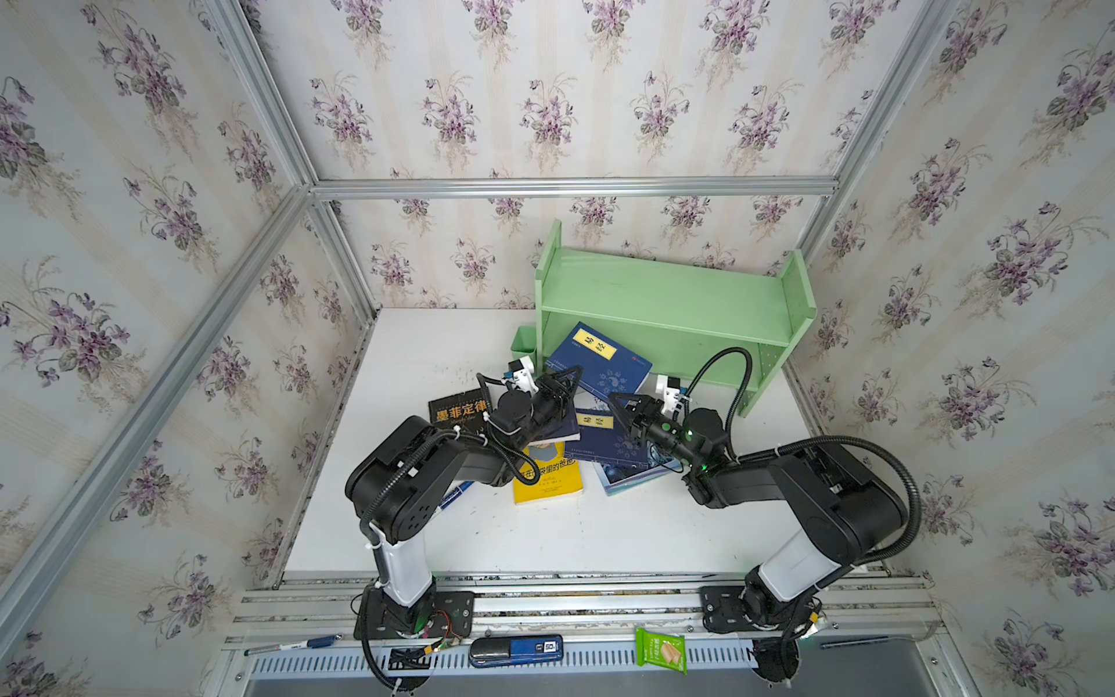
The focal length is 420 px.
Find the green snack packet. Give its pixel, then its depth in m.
(668, 651), 0.700 m
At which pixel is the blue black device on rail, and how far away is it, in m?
(488, 650), 0.661 m
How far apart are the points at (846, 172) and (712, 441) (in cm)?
72.7
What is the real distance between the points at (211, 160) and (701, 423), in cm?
94.5
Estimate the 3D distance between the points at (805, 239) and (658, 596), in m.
0.92
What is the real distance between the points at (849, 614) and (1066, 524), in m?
0.34
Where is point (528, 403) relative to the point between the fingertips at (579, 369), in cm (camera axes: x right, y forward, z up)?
-9.4, -15.8, -5.0
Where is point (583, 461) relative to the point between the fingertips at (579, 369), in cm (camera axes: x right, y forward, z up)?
1.1, 4.6, -20.0
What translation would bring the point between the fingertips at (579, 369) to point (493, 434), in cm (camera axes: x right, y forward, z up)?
-15.3, -14.8, -10.3
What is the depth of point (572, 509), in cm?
86.8
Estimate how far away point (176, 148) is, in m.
0.65
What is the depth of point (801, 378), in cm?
115.4
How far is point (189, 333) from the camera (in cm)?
64.7
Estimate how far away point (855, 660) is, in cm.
70.9
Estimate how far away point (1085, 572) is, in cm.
55.5
